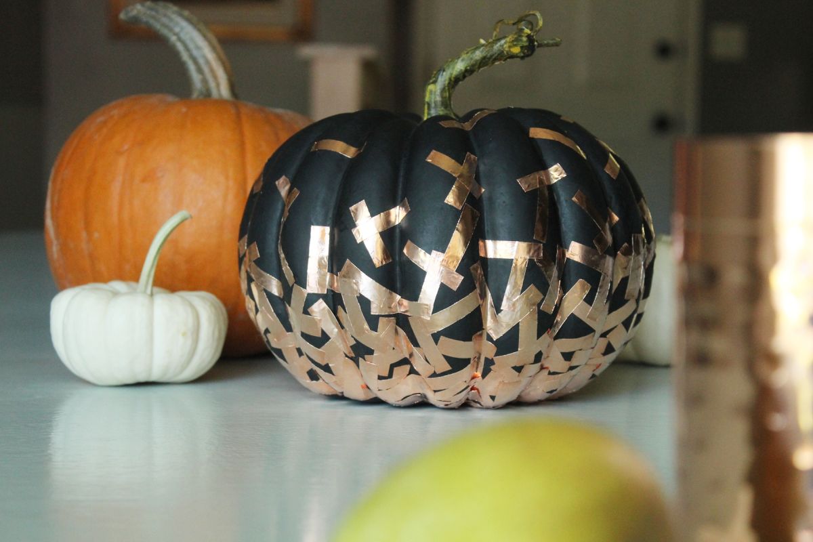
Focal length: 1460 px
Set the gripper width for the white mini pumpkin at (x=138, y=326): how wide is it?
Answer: 8.4 centimeters
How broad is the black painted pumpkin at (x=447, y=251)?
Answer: I'd say 18.0 centimeters.
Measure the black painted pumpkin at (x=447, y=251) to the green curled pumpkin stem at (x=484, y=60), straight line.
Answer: About 11.2 centimeters.
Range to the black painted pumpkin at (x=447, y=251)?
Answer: It's roughly 61.8 centimeters from the lens.
